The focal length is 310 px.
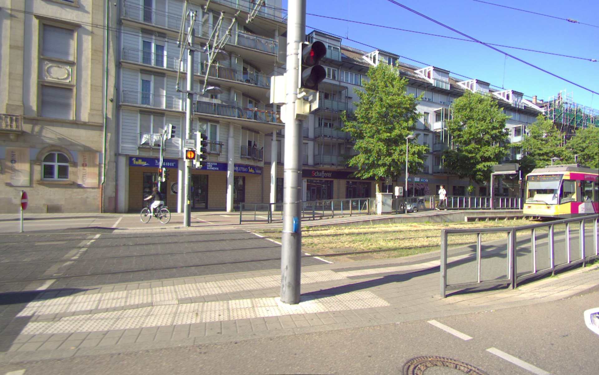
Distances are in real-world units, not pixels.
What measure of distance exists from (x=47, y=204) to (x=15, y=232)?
9906 millimetres

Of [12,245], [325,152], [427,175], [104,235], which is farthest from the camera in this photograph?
[427,175]

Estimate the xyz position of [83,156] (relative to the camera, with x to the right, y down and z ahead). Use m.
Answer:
(-14.09, -2.05, 19.81)

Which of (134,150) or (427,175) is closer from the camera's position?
(134,150)

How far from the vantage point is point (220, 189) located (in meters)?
28.0

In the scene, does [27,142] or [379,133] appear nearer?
[27,142]

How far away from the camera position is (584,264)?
6236 millimetres

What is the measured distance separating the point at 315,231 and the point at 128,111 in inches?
666

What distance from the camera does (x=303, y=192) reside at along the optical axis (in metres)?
32.1

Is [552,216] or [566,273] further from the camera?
[552,216]

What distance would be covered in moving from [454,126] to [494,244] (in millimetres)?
32669

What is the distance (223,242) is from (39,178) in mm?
17216

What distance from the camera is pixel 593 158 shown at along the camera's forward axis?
4861cm

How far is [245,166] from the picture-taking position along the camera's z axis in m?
27.0

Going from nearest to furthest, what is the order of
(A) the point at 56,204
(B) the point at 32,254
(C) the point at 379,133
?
(B) the point at 32,254 < (A) the point at 56,204 < (C) the point at 379,133

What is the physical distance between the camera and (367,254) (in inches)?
302

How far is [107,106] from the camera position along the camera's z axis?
20.4 meters

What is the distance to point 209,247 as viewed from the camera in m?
8.16

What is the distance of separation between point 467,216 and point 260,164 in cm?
1799

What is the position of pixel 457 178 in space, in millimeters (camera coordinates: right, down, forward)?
(22221, -1544, 43709)

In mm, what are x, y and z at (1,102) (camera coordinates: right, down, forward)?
(-17623, -4882, 18003)

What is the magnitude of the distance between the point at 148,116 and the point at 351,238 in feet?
59.7

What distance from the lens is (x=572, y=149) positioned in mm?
51000
